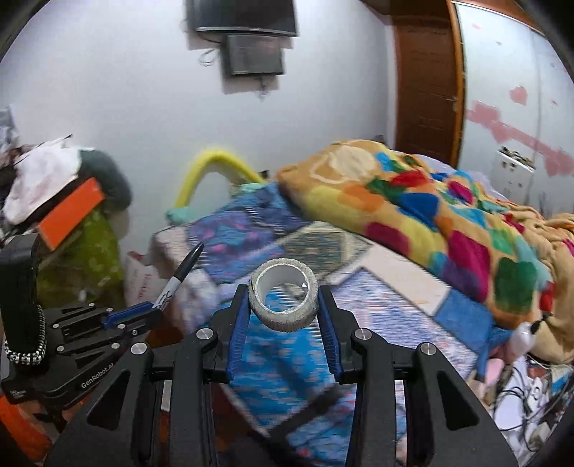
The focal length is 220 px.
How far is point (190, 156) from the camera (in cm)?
111.1
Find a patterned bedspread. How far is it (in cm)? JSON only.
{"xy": [393, 297], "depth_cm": 38.1}
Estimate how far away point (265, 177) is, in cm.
153.2
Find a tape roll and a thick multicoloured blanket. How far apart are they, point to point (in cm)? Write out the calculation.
Tape roll: pixel (273, 273), depth ≈ 11.9 cm
Thick multicoloured blanket: pixel (375, 192), depth ≈ 63.6 cm
Offset in the image plane ≈ 34.3 cm
Depth offset = 63.6 - 11.9 = 51.7 cm
Distance = √(offset in the image plane² + depth offset²) = √(34.3² + 51.7²) = 62.0 cm
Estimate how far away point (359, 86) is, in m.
1.737
